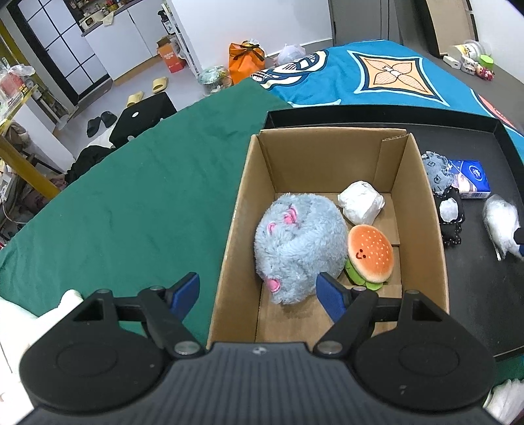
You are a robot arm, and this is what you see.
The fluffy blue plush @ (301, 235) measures eight centimetres across.
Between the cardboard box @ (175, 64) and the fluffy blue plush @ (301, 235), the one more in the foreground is the fluffy blue plush.
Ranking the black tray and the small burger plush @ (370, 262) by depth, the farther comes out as the black tray.
